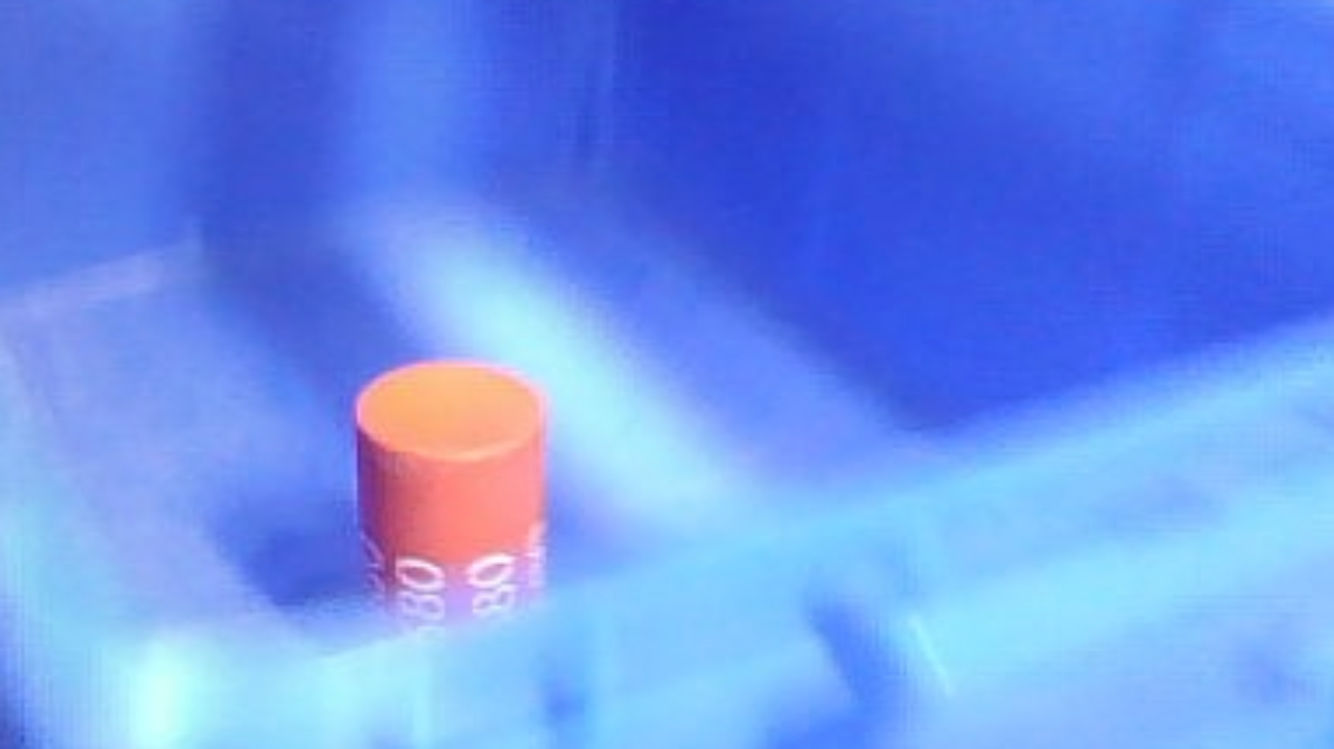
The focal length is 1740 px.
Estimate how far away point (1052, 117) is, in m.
0.45
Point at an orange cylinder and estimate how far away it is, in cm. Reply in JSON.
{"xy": [449, 491], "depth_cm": 39.5}
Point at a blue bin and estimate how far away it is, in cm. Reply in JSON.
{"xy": [929, 239], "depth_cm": 50.3}
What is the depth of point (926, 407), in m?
0.52
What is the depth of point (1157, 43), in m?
0.41
